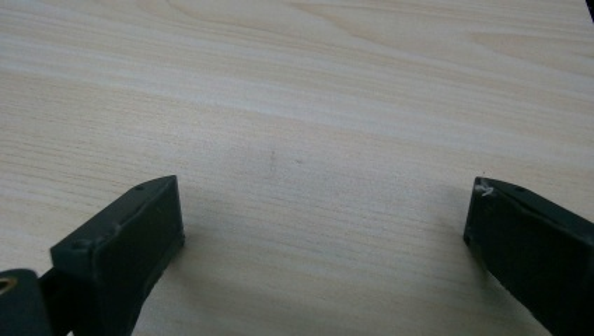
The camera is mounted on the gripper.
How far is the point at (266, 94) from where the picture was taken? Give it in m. 0.125 m.
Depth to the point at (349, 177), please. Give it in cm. 10.8 cm.
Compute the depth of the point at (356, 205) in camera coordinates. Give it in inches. 4.0 in.
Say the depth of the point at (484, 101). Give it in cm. 12.4 cm.
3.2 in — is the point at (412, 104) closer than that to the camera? Nope.
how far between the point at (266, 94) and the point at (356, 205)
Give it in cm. 5.8 cm.
